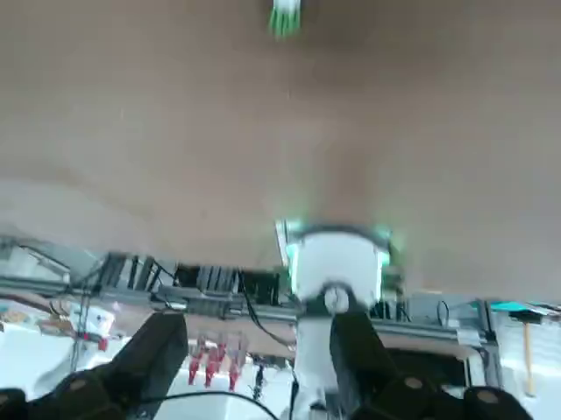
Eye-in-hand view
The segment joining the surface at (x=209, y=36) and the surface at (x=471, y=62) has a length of 225 mm.
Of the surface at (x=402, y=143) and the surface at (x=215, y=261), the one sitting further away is the surface at (x=215, y=261).
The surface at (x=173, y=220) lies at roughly 637 mm from the camera.
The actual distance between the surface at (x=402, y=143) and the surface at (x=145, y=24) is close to 283 mm.
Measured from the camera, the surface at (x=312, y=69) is 310 mm away.
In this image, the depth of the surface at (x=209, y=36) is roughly 294 mm.
